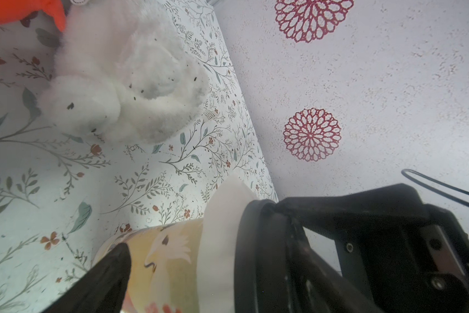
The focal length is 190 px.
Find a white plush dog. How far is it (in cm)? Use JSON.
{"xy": [121, 62], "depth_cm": 13.8}
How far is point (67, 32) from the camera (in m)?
0.17
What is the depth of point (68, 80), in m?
0.14
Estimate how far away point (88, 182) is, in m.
0.19
